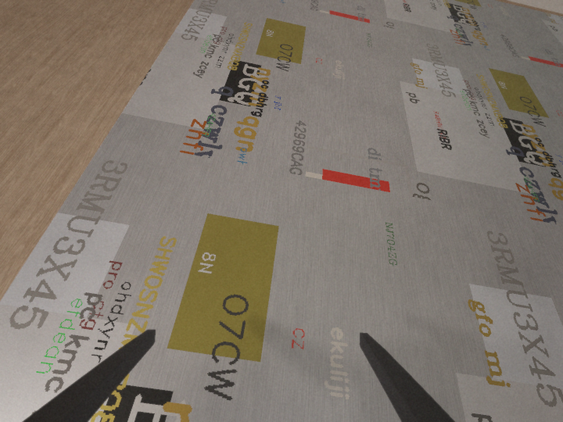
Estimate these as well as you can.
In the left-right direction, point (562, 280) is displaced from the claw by 0.29 metres right.
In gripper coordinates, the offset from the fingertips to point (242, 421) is 0.01 metres left, 0.07 metres down and 0.04 metres forward.
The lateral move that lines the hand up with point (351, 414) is 0.06 metres right.
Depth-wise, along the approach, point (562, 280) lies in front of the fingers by 0.14 metres.
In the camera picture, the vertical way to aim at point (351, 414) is down.
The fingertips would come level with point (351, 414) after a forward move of 0.05 metres.
